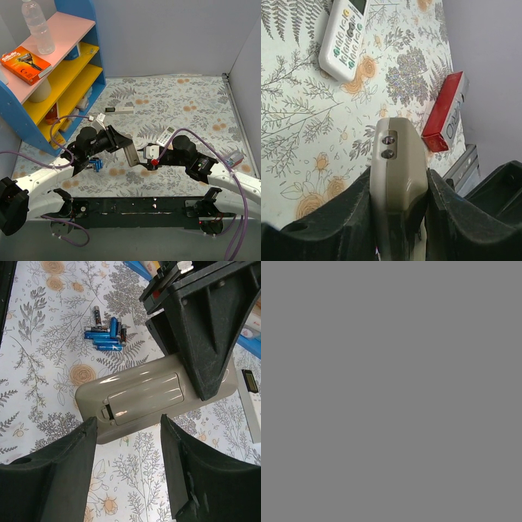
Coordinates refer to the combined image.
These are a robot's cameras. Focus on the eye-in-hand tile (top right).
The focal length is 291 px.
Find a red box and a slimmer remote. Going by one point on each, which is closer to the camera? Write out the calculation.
Red box: pixel (444, 111), depth ≈ 54.0 cm
Slimmer remote: pixel (346, 27), depth ≈ 33.0 cm
Depths: 33.0 < 54.0
Answer: slimmer remote
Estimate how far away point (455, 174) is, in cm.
65.9
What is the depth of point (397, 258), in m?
0.125
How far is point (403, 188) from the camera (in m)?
0.105
